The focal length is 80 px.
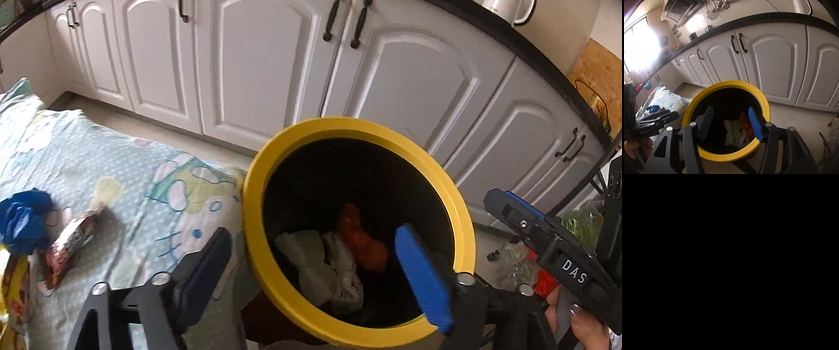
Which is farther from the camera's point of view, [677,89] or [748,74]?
[677,89]

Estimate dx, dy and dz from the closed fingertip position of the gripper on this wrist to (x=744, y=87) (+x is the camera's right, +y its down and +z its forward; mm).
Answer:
(44, -40, 145)

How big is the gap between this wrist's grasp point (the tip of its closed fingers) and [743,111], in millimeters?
247

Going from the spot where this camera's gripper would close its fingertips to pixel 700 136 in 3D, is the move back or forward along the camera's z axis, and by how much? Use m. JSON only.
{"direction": "back", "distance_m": 0.066}

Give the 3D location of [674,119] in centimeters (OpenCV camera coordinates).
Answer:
(-17.7, 9.8, 20.0)

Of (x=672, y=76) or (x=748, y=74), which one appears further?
(x=672, y=76)

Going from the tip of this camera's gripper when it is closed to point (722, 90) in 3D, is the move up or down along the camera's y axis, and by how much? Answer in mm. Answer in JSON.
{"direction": "up", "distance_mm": 28}

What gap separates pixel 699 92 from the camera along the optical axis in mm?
1293

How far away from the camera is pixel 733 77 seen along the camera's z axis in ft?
2.26

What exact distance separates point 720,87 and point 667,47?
2.27m

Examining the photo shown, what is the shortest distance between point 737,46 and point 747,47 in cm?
6.1

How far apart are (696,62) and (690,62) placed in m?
0.14

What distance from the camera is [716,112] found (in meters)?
0.36

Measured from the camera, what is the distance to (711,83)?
984 millimetres

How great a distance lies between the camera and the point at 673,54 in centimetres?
109.7

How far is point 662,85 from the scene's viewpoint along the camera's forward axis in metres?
0.55

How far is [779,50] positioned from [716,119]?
0.47m

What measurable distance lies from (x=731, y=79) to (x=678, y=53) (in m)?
0.82

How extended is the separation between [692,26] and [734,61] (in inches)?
51.17

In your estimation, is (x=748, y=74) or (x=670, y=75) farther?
(x=670, y=75)

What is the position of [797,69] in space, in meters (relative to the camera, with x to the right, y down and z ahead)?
(0.370, -0.103, 0.336)

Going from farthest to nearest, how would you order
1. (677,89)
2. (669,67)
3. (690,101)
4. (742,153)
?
(677,89) > (669,67) > (690,101) > (742,153)

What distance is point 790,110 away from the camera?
0.55 metres

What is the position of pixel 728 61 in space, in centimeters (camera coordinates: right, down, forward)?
(-1.9, -19.9, 58.6)

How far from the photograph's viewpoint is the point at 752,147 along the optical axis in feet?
0.42

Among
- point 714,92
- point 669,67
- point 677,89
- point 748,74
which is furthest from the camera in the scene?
point 677,89

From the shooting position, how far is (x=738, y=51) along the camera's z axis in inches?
18.87
